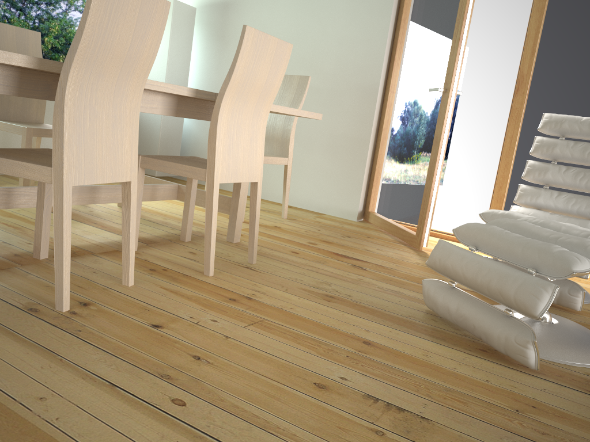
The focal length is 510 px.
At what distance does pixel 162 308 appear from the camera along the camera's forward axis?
5.64 ft

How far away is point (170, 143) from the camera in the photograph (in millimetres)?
4557

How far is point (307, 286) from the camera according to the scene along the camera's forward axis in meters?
2.18

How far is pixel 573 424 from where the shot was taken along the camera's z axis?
4.44 feet

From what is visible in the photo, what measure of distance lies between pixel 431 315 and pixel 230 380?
102 cm

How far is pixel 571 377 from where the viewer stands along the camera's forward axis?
5.42 ft

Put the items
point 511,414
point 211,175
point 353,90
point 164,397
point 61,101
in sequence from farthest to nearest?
point 353,90, point 211,175, point 61,101, point 511,414, point 164,397

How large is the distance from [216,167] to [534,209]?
1.92 meters

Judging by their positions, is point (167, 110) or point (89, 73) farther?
point (167, 110)

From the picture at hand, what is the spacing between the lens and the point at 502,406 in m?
1.40

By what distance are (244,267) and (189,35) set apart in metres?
2.87

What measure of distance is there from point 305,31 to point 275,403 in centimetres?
345

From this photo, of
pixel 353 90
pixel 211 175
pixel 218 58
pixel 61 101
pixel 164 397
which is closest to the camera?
pixel 164 397

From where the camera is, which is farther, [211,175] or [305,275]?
[305,275]

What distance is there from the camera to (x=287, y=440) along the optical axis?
110 cm

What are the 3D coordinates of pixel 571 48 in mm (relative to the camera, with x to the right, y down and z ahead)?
(1798, -1023, 3323)

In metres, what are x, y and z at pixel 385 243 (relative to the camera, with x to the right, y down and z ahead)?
(0.59, 0.25, 3.32)

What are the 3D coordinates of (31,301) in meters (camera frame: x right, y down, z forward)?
(-0.84, 0.30, 1.62)

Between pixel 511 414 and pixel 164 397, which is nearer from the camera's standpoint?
pixel 164 397

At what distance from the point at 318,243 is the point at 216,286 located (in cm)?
112

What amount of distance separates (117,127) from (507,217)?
6.31ft

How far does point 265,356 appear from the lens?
1479 mm

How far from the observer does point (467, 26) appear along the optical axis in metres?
3.02
